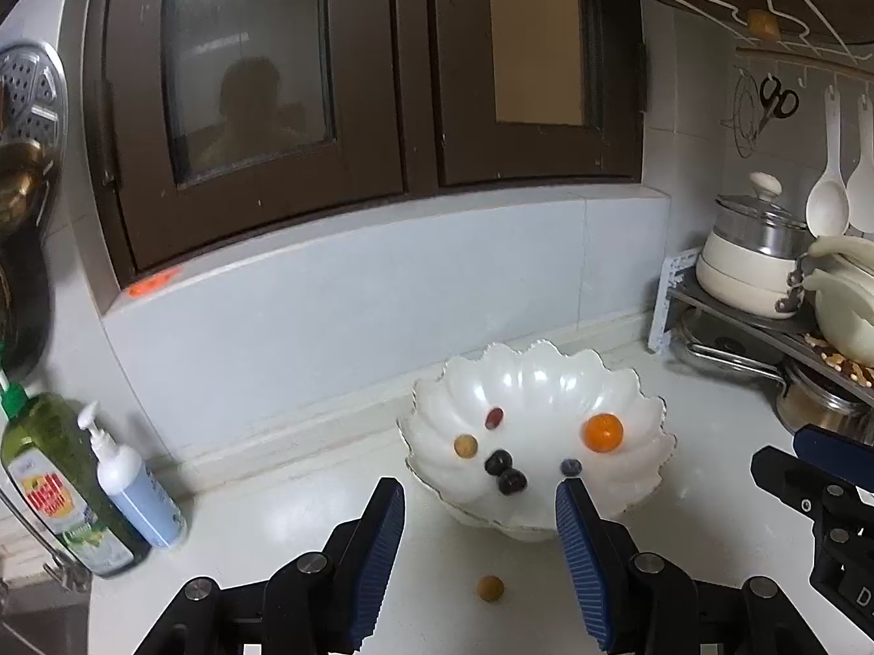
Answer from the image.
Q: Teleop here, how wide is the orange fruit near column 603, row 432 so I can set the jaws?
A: 0.048 meters wide.
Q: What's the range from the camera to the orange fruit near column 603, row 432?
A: It's 0.417 meters away.
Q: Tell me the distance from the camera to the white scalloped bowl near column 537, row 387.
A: The camera is 0.502 meters from the white scalloped bowl near column 537, row 387.
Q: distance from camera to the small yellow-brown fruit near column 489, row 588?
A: The camera is 0.302 meters from the small yellow-brown fruit near column 489, row 588.
